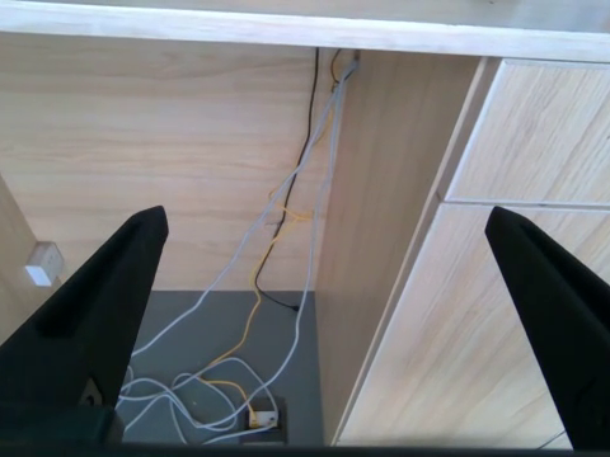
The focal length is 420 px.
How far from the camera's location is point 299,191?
0.934 m

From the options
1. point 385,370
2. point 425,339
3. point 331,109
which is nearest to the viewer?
point 425,339

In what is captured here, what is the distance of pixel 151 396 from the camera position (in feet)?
3.266

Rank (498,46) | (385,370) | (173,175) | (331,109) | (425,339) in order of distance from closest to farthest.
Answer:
1. (498,46)
2. (425,339)
3. (385,370)
4. (331,109)
5. (173,175)

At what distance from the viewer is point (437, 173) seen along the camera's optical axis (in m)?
0.375

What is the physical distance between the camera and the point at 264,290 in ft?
3.897

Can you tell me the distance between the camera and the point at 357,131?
2.204 feet

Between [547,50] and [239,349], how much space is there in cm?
96.1

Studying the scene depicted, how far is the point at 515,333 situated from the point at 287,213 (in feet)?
1.878

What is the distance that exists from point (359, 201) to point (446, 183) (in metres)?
0.296

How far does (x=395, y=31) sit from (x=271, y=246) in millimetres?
814

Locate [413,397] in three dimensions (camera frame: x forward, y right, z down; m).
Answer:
(0.644, 0.168, 0.265)

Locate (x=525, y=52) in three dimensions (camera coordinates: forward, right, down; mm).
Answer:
(295, 153, -123)

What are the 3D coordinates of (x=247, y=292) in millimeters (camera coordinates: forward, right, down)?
(1182, -167, 186)

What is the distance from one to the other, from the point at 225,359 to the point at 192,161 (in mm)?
509

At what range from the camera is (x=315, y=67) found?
0.742 meters

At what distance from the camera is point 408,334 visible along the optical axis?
1.701 feet

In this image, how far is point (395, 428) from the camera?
2.425 ft

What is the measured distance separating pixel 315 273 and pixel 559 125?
2.750ft

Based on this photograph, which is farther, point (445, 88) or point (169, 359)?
point (169, 359)

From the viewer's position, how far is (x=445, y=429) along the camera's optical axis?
0.752 meters

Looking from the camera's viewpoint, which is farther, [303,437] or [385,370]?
[303,437]

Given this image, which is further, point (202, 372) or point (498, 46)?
point (202, 372)
